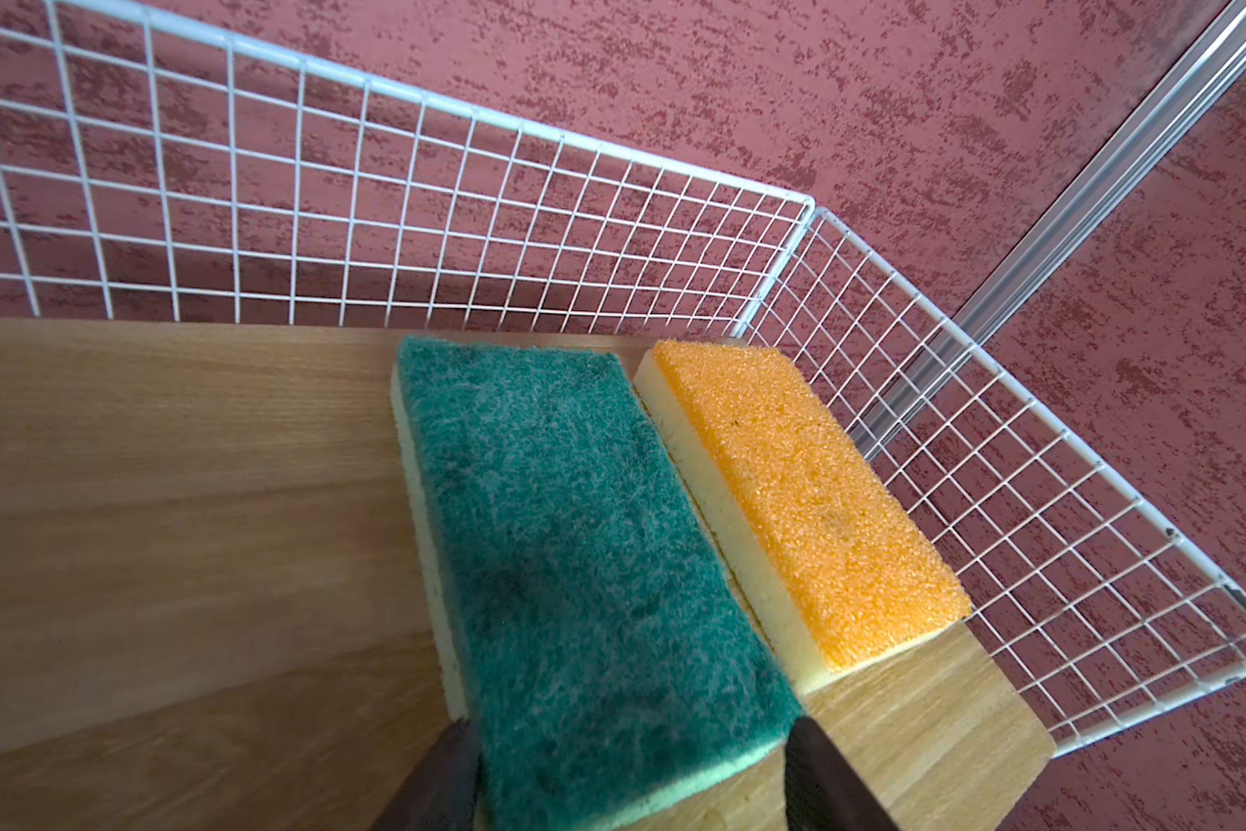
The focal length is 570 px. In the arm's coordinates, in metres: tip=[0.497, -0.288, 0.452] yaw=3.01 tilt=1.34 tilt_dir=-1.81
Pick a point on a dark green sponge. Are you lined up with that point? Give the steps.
Dark green sponge: pixel (613, 675)
Spot straight below the gripper: (608, 774)
Error right in the picture ~ 0.001 m
Error up in the picture ~ 0.016 m
Picture right, in the arm's axes = (cos(yaw), sin(yaw)) = (cos(3.01), sin(3.01)) = (-0.991, 0.131)
Picture up, in the arm's axes = (-sin(yaw), cos(yaw)) = (-0.131, -0.991)
Move = error right * picture right + error up * picture up = 0.001 * (-0.991, 0.131) + 0.016 * (-0.131, -0.991) = (-0.003, -0.016) m
New position = tip + move = (0.497, -0.288) + (-0.003, -0.016) = (0.494, -0.304) m
Distance to move = sqrt((-0.003)**2 + (-0.016)**2) = 0.016 m
Lined up (within 0.02 m)? 0.016 < 0.02, so yes
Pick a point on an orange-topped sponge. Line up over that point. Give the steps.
Orange-topped sponge: pixel (847, 581)
Spot straight below the gripper: (608, 774)
Error right in the picture ~ 0.072 m
Error up in the picture ~ 0.056 m
Picture right, in the arm's axes = (cos(yaw), sin(yaw)) = (cos(3.01), sin(3.01)) = (-0.991, 0.131)
Picture up, in the arm's axes = (-sin(yaw), cos(yaw)) = (-0.131, -0.991)
Move = error right * picture right + error up * picture up = 0.072 * (-0.991, 0.131) + 0.056 * (-0.131, -0.991) = (-0.079, -0.046) m
New position = tip + move = (0.497, -0.288) + (-0.079, -0.046) = (0.418, -0.334) m
Distance to move = sqrt((-0.079)**2 + (-0.046)**2) = 0.091 m
Already lined up (within 0.02 m)? 0.091 >= 0.02, so no
